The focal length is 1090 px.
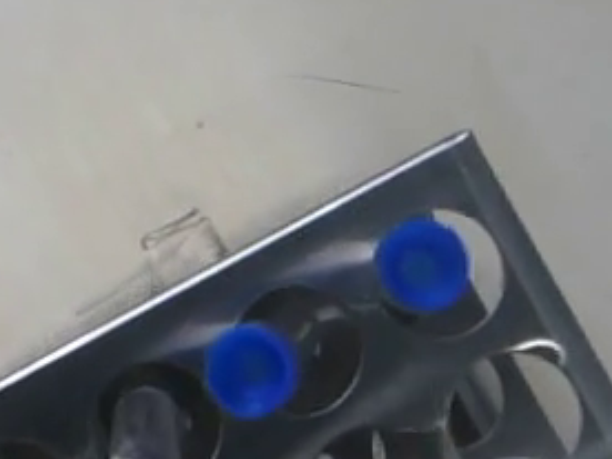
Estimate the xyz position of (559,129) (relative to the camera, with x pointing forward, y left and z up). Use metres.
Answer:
(0.274, -0.060, 0.024)

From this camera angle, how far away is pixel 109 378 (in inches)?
6.60

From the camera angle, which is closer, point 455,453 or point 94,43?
point 455,453

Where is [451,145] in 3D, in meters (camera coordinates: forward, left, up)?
(0.180, -0.023, 0.013)

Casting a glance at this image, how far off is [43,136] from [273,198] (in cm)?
5.7

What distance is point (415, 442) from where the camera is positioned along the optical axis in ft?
0.575

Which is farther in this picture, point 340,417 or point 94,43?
point 94,43

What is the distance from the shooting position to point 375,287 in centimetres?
17.6

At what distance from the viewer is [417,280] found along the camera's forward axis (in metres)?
0.144

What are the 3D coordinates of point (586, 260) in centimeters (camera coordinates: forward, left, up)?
(27.2, -6.6, -0.8)

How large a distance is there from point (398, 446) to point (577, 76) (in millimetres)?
132

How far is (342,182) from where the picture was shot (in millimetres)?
265

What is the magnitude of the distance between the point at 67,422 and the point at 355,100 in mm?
128

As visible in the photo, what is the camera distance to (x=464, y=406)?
17.7cm

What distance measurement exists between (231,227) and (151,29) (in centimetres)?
5.1

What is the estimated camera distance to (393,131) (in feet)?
0.879

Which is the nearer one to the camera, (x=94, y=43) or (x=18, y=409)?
(x=18, y=409)

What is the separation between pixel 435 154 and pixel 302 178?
0.086 metres

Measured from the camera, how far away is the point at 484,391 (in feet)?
0.582

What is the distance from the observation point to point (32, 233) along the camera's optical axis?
0.827 feet
